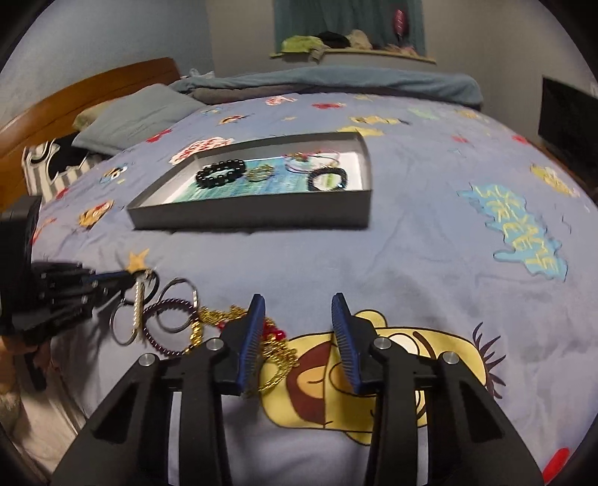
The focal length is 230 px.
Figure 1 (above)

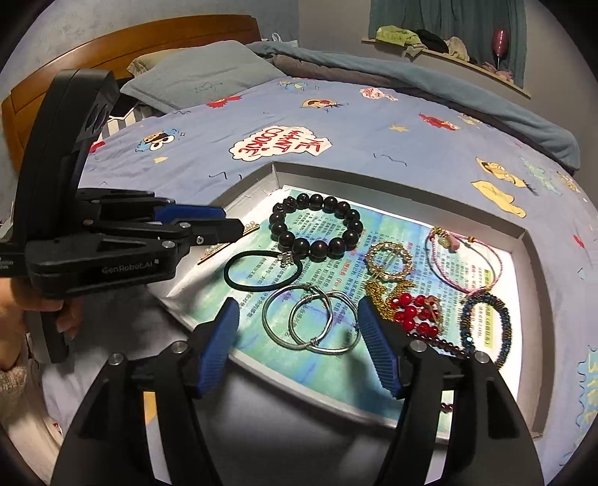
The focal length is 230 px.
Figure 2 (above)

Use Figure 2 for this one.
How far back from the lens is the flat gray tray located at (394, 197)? 20.6 cm
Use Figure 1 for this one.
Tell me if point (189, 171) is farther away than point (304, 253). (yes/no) Yes
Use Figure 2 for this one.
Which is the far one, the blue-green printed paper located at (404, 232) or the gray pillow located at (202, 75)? The gray pillow
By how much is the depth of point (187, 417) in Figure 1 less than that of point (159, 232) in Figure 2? 6.1 cm
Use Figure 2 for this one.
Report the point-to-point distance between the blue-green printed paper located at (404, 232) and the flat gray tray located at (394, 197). 3.6 cm
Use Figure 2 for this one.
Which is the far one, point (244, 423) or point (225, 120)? Point (225, 120)
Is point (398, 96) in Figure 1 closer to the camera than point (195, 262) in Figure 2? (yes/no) No
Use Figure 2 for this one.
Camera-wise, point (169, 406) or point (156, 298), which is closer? Point (169, 406)
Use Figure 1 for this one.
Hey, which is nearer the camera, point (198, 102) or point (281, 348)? Point (281, 348)
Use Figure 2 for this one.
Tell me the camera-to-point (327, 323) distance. 14.4 cm
